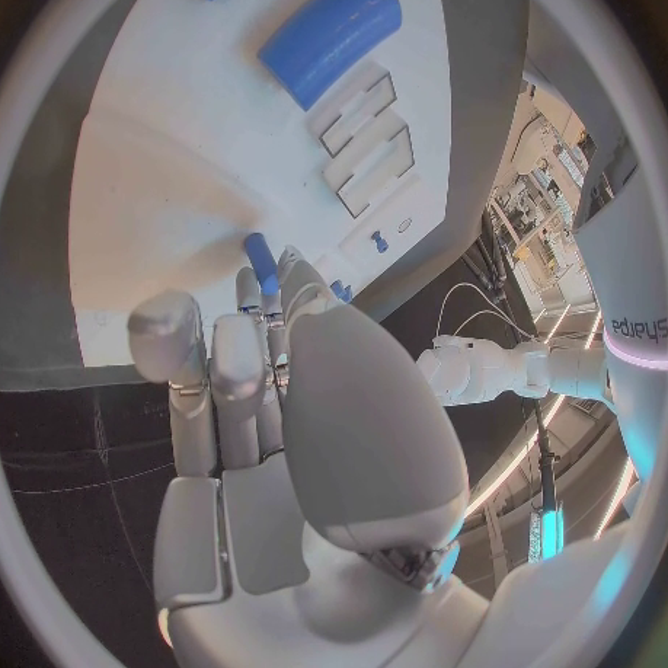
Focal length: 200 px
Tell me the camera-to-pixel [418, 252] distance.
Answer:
0.371 m
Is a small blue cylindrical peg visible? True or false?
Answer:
True
